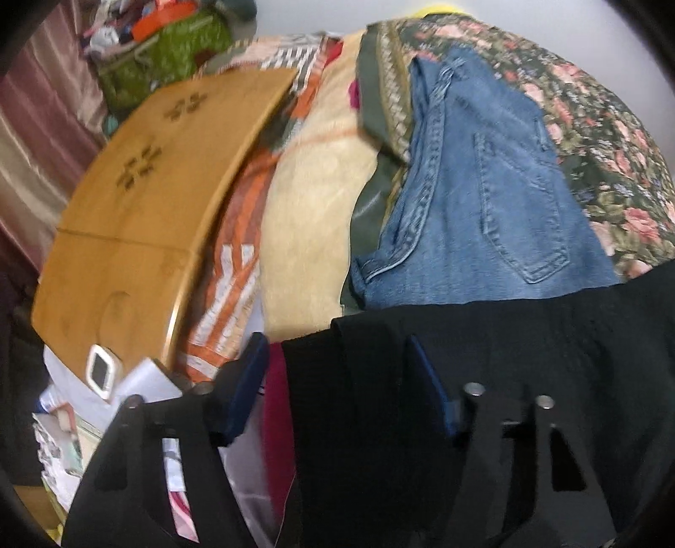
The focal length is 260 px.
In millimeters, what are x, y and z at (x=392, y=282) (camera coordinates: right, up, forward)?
(30, -6, 144)

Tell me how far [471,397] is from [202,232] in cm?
22.7

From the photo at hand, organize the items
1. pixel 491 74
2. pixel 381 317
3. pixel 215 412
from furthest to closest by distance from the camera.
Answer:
pixel 491 74 > pixel 381 317 > pixel 215 412

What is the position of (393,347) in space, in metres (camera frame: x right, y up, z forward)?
(0.027, -0.038, 0.124)

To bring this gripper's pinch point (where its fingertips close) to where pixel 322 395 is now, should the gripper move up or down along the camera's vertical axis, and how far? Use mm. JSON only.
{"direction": "down", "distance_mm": 25}

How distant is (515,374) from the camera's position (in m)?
0.123

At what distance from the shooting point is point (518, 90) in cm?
24.2

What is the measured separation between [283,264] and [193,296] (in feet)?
0.362

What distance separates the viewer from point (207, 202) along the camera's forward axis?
217 millimetres

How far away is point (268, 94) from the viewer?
0.290m

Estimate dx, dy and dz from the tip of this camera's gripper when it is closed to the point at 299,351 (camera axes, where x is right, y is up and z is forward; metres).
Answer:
(-0.021, -0.007, 0.001)

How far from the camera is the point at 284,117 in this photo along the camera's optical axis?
379mm

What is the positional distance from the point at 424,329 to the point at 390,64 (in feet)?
1.057

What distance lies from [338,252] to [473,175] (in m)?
0.135

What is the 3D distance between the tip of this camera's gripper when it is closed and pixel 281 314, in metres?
0.039

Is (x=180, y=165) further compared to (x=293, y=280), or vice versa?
(x=180, y=165)

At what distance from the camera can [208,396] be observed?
6.9 centimetres

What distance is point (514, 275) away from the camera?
17.6 cm

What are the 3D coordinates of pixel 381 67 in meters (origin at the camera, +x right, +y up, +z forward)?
(0.053, 0.257, 0.248)

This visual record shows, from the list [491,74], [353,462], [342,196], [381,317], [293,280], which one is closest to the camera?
[353,462]

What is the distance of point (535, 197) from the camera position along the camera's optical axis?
7.90 inches

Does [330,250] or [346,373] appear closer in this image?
[346,373]

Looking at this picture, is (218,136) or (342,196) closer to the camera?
(342,196)

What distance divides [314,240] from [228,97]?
307mm

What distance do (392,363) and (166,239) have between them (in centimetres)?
21.8

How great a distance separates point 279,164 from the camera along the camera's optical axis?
0.232 m

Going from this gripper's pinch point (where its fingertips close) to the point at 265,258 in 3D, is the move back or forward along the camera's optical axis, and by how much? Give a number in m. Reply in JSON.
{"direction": "forward", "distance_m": 0.036}
